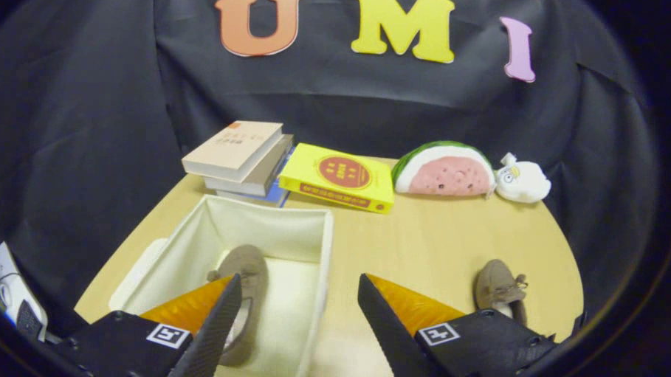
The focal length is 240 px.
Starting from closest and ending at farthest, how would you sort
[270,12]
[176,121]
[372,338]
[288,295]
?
[372,338], [288,295], [270,12], [176,121]

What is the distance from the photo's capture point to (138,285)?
163mm

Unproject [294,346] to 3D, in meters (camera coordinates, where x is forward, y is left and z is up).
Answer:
(0.251, 0.045, -0.250)

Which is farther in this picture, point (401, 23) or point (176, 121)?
point (176, 121)

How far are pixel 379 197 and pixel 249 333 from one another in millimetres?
396

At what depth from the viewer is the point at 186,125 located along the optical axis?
802 millimetres

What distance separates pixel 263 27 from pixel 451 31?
670 millimetres

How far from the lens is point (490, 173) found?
0.567m

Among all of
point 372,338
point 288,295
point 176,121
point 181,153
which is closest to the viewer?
point 372,338

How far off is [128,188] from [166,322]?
915 millimetres

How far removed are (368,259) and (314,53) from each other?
724 mm

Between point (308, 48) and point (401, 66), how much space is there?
1.054 feet

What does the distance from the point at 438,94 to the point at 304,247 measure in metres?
0.739

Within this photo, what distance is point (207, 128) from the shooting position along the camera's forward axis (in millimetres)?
820

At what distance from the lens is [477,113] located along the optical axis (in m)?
0.748

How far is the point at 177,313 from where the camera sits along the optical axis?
81mm

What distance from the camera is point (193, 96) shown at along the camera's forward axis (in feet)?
2.411

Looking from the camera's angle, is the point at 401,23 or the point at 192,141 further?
the point at 192,141

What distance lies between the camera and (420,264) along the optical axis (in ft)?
1.338

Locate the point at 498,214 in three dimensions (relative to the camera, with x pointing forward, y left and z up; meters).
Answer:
(0.553, -0.467, -0.091)

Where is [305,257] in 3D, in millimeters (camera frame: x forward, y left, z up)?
(356, 44, -123)

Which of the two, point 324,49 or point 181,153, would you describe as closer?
point 324,49

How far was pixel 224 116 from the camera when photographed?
793 millimetres
